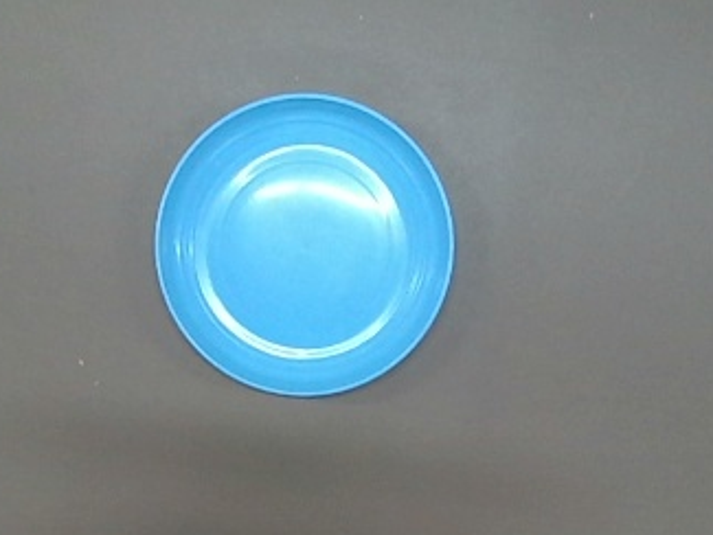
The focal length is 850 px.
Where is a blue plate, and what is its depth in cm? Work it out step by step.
Position in the image: (306, 224)
Opposite edges: (304, 95), (304, 395)
Size in pixels = 395 - 95 = 300 px
Physical size: about 19.7 cm
Depth = focal length * physical size / size in pixels = 850 * 19.7 / 300 = 55.8 cm
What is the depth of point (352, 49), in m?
0.558
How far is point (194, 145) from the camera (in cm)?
54.7
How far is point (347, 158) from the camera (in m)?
0.562
